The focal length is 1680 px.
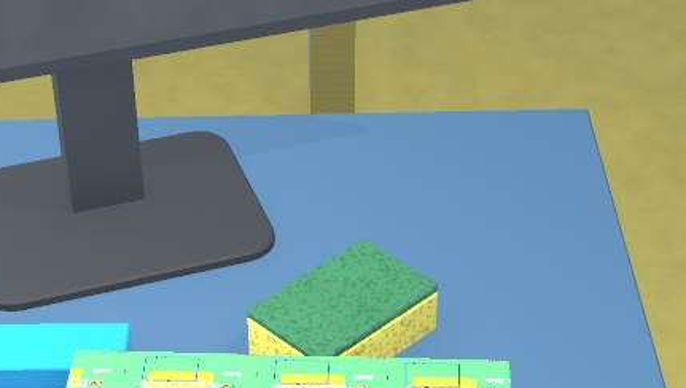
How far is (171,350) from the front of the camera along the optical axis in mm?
1168

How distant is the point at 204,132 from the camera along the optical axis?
1.368 metres

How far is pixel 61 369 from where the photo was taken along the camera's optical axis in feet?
3.644

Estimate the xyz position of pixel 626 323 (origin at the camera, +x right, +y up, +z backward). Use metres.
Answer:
(0.202, -0.092, -1.191)

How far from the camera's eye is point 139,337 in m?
1.179

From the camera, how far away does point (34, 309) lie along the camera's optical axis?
47.41 inches

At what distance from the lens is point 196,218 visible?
50.18 inches

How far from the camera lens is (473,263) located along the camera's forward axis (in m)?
1.247

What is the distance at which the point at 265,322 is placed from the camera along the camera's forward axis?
113.0 centimetres

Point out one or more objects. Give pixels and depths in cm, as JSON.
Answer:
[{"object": "block", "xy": [18, 358], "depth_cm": 111.8}, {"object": "monitor", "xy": [77, 16], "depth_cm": 117.6}, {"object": "sponge", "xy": [347, 309], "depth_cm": 114.1}]
